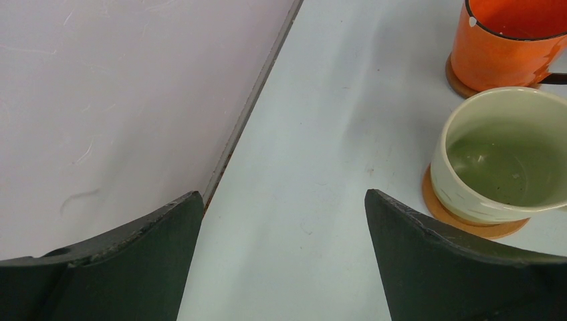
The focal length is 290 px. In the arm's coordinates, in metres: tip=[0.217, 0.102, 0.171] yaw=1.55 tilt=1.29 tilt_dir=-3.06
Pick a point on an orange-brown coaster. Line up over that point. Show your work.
Orange-brown coaster: at (489, 231)
Going straight down, the gripper lands at: (337, 238)
Error right in the picture: about 0.133 m
Error up in the picture: about -0.001 m
Picture right, in the arm's axes = (cos(yaw), sin(yaw)) = (cos(1.55), sin(1.55)) = (0.021, 1.000)
Picture up, in the arm's axes = (-sin(yaw), cos(yaw)) = (-1.000, 0.021)
Move = error right * picture right + error up * picture up = 0.133 * (0.021, 1.000) + (-0.001) * (-1.000, 0.021) = (0.004, 0.133) m
Target = tip + move = (0.217, 0.102) + (0.004, 0.133) = (0.221, 0.235) m
Length of the move = sqrt(0.004^2 + 0.133^2) = 0.133 m
Lined up to begin with (within 0.02 m)? 0.133 >= 0.02, so no
